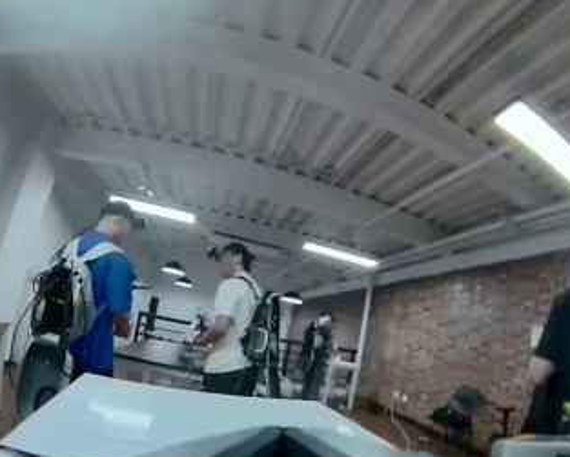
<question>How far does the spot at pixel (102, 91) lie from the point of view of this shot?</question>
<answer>Around 205.3 centimetres.</answer>
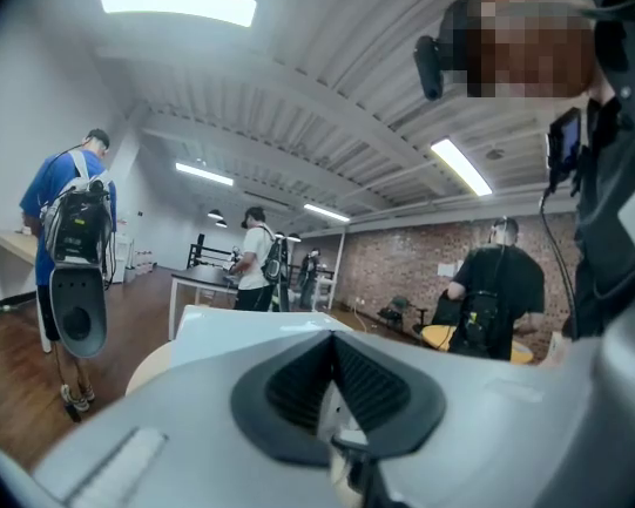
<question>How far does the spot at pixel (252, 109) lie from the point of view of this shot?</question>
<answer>Around 164.7 centimetres.</answer>
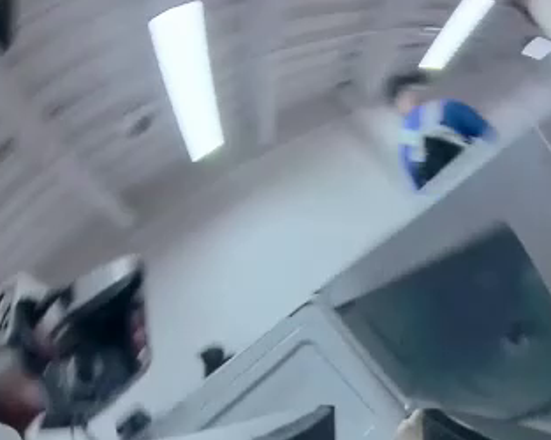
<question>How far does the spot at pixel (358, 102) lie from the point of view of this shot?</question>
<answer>Around 302.8 centimetres.</answer>
